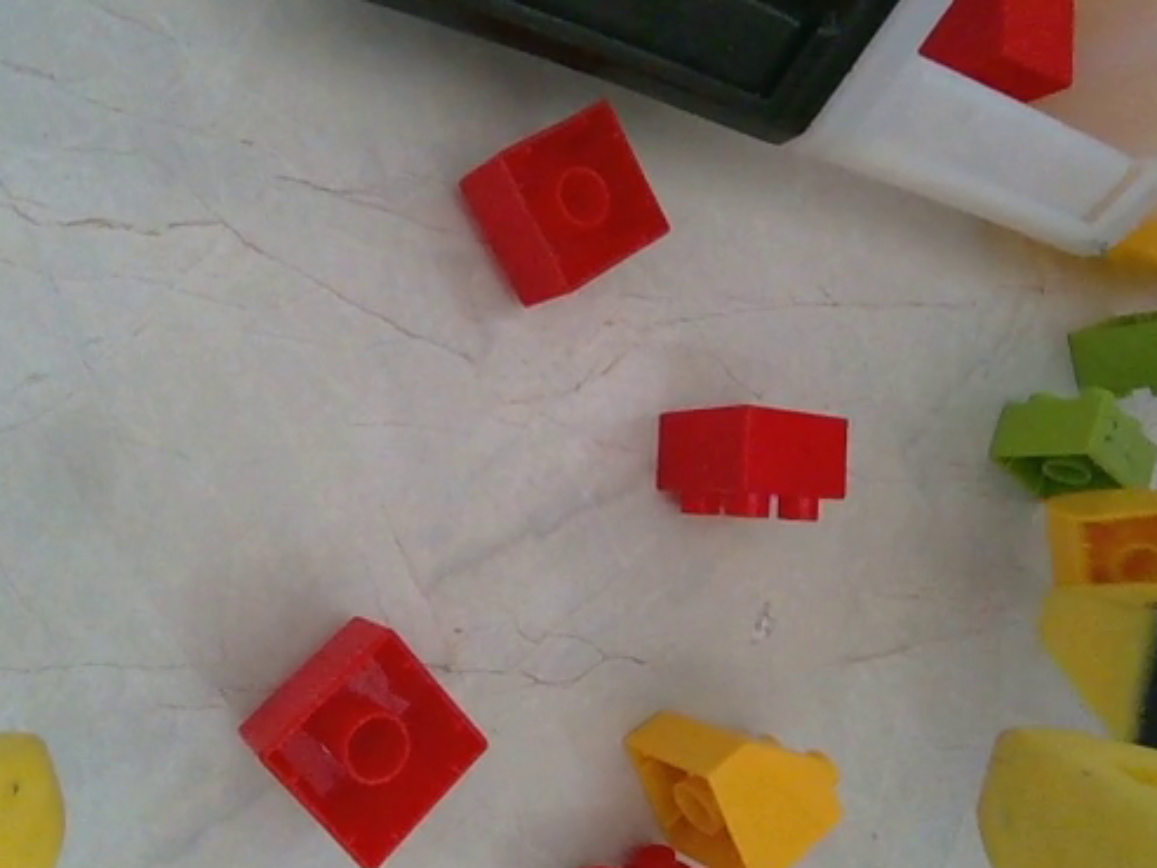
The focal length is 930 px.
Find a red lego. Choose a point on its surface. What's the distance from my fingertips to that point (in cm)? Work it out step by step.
Where the fingertips would meet: pixel (519, 780), depth ≈ 9.3 cm
Red lego: pixel (360, 732), depth ≈ 17.0 cm
Forward = object depth - fingertip depth = 17.0 - 9.3 = 7.7 cm
Right of the fingertips ≈ -2.9 cm
Down from the fingertips ≈ 2.1 cm
Total distance = sqrt(forward^2 + right^2 + down^2) = sqrt(7.7^2 + (-2.9)^2 + 2.1^2) = 8.5 cm
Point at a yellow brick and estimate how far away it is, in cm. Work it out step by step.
Position in the image: (741, 803)
Edges: (641, 779), (824, 834)
Size in pixels = sqrt((824 - 641)^2 + (834 - 779)^2) = 191 px
Actual size ≈ 4.2 cm
Depth = focal length * actual size / size in pixels = 930 * 4.2 / 191 = 20.5 cm
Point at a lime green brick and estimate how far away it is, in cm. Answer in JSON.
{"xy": [1059, 445], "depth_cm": 26.5}
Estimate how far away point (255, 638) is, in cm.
18.0
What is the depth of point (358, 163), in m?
0.195
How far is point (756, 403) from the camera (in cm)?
24.3
